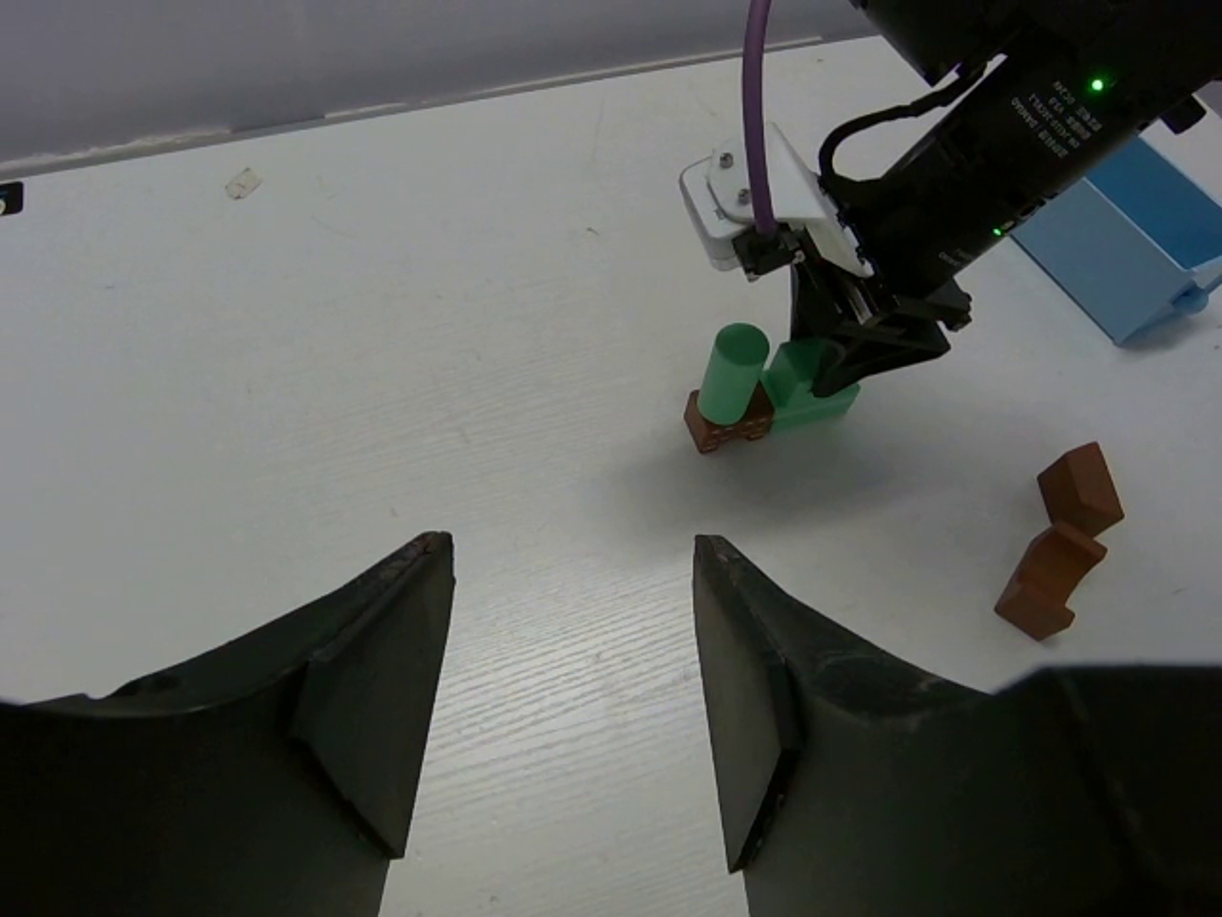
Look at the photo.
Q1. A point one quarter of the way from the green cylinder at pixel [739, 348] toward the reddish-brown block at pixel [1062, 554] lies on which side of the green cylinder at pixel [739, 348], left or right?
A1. Right

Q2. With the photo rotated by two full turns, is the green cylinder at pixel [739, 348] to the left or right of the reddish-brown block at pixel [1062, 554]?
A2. Left

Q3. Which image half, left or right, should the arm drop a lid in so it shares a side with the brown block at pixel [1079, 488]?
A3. Right

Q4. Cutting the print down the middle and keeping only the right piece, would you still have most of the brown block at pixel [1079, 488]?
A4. Yes

